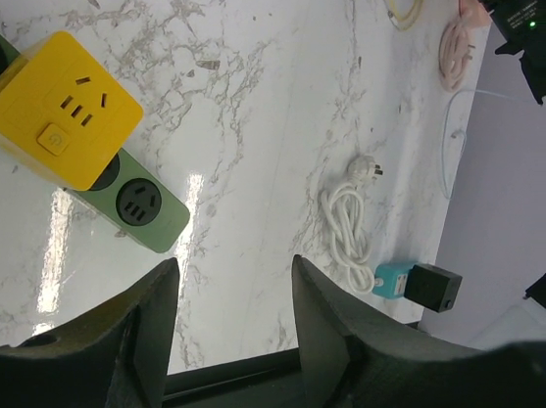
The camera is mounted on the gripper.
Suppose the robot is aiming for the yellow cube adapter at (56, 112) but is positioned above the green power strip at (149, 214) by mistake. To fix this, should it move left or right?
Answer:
left
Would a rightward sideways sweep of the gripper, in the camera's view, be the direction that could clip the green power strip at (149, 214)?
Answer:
no
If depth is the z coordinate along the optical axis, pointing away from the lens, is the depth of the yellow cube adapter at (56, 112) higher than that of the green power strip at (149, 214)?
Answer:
no
